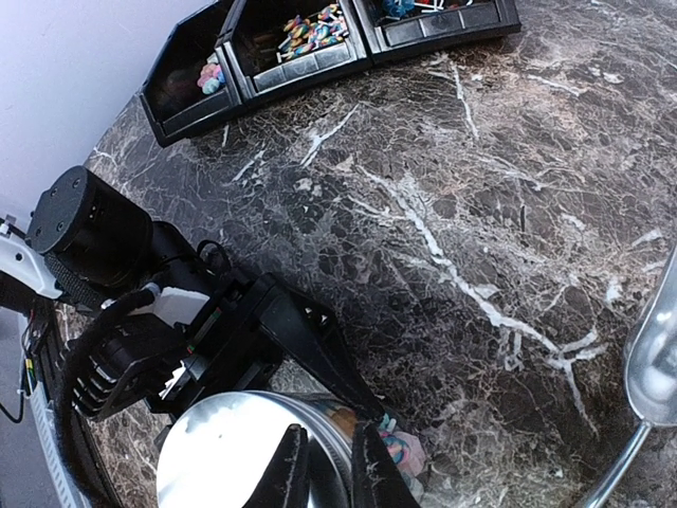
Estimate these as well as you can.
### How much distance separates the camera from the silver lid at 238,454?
The silver lid at 238,454 has a depth from the camera of 10.7 centimeters.

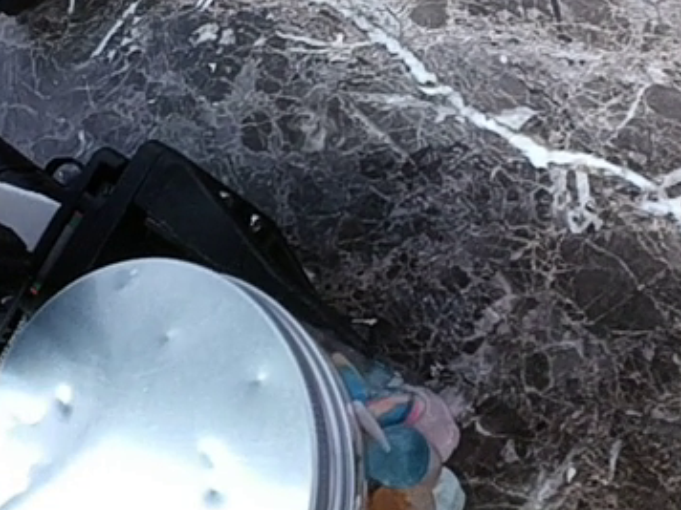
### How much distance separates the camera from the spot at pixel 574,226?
The spot at pixel 574,226 has a depth from the camera of 19.5 centimeters.

